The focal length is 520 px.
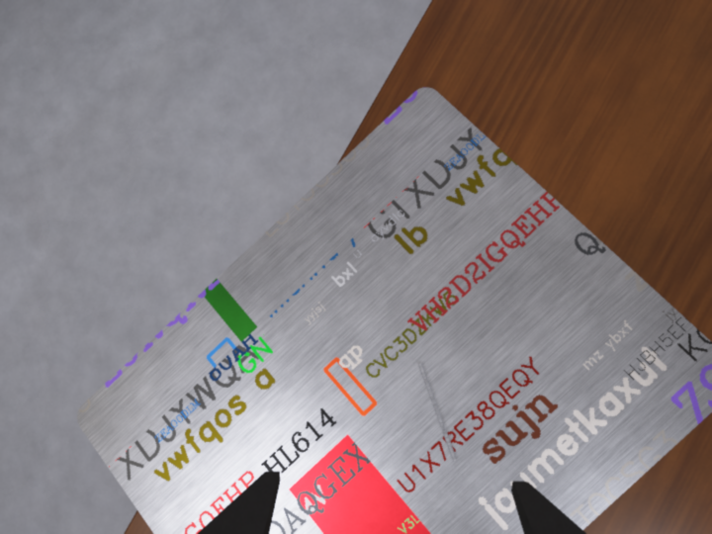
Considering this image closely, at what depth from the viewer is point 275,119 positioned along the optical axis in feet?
3.77

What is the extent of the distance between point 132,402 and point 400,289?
0.805 feet

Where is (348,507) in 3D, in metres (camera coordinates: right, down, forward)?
(-0.006, 0.183, 0.399)

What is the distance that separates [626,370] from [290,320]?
0.26 meters

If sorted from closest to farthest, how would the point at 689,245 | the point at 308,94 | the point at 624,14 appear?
the point at 689,245 → the point at 624,14 → the point at 308,94

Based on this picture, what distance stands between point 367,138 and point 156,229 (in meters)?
0.84

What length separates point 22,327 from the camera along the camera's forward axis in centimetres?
117.3

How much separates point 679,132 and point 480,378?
0.797ft

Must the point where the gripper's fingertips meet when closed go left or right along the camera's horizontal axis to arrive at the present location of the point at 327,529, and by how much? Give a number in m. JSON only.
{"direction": "left", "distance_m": 0.033}

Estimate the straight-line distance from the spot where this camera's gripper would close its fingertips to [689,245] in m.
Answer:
0.34

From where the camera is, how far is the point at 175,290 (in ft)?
3.69

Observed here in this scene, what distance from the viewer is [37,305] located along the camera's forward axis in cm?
117.6

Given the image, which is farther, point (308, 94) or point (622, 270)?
point (308, 94)

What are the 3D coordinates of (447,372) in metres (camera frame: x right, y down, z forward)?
(0.070, 0.081, 0.402)

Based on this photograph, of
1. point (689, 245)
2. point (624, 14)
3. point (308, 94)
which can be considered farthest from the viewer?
point (308, 94)

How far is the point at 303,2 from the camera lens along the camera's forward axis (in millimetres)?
1182

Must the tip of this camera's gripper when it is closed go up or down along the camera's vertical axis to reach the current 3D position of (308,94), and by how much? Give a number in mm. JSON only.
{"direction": "up", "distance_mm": 437}

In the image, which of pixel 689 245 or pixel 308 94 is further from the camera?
pixel 308 94

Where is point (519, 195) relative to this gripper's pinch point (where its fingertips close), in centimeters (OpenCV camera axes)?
(11.8, -11.7, 26.6)

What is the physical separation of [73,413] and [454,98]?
3.509ft

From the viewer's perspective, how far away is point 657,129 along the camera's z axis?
0.41 m

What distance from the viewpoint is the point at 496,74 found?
433 millimetres

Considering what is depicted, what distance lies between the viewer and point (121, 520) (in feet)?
3.50

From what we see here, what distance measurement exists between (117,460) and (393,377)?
0.24 meters

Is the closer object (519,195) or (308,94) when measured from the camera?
(519,195)

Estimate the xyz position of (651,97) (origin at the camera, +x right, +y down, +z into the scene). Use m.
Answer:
(0.230, -0.132, 0.409)

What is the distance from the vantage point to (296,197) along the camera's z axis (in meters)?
1.11
